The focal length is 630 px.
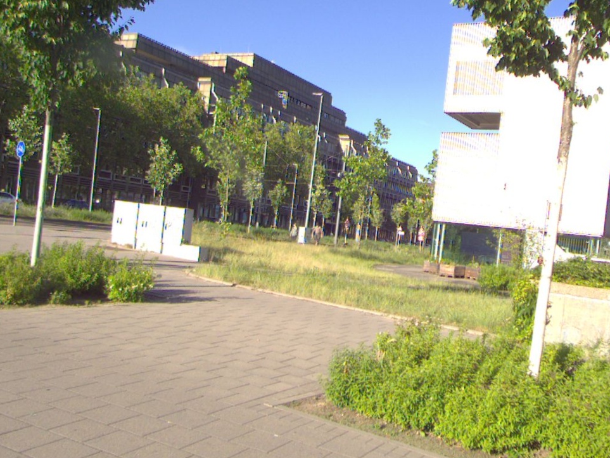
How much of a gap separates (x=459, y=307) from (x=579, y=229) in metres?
21.8

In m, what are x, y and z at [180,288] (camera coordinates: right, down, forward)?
(-2.13, 0.99, 11.10)

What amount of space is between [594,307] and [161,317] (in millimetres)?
5787

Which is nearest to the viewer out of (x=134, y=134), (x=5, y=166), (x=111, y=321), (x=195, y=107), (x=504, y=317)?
(x=111, y=321)

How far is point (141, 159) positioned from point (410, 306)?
6802cm

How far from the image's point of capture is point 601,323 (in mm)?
8166

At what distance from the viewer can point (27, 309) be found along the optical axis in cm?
791

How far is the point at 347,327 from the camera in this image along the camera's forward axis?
864 centimetres

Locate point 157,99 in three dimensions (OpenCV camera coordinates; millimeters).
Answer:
(-16542, -14040, 73740)

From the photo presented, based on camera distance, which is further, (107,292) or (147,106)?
(147,106)

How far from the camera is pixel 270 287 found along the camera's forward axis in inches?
471

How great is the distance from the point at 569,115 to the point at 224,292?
722 cm

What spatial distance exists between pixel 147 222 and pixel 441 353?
1581 centimetres

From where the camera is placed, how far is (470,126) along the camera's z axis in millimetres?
38159

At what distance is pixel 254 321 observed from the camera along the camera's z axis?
8373 mm

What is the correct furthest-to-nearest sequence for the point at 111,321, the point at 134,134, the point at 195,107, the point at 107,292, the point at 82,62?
the point at 195,107 > the point at 134,134 > the point at 82,62 > the point at 107,292 > the point at 111,321

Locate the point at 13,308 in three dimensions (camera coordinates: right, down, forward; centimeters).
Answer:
(-347, 93, 794)

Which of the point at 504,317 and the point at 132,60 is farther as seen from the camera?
the point at 504,317

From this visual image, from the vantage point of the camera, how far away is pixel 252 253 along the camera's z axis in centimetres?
2286

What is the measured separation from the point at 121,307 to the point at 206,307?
115 cm

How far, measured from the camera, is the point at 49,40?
905 cm

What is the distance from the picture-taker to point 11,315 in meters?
7.43

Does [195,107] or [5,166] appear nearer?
[5,166]
